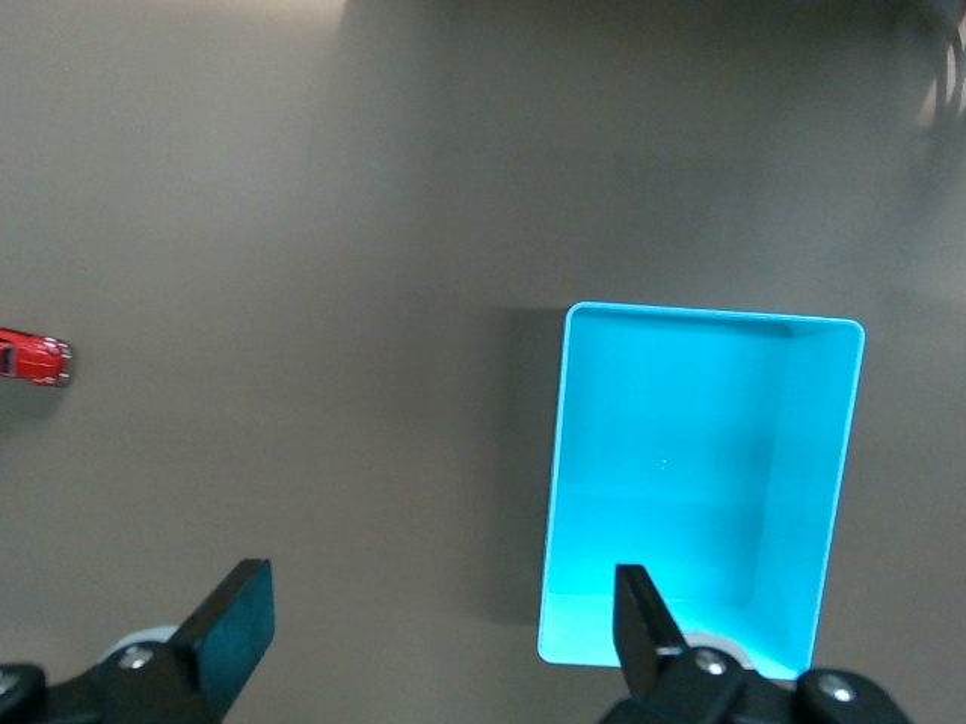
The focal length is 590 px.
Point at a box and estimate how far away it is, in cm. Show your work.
Location: (705, 421)
Endpoints: (553, 479), (837, 502)
Apparent size = sqrt((837 - 553)^2 + (502 - 479)^2) = 285 px
Real size ≈ 25.2 cm
Distance = focal length * real size / apparent size = 590 * 25.2 / 285 = 52.2 cm
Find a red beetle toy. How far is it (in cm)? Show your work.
Location: (41, 361)
Endpoints: (30, 380), (38, 337)
Apparent size = sqrt((38 - 30)^2 + (380 - 337)^2) = 44 px
Real size ≈ 4.1 cm
Distance = focal length * real size / apparent size = 590 * 4.1 / 44 = 55.0 cm
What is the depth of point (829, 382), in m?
0.512
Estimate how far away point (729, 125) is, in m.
0.538
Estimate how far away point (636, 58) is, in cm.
53.1
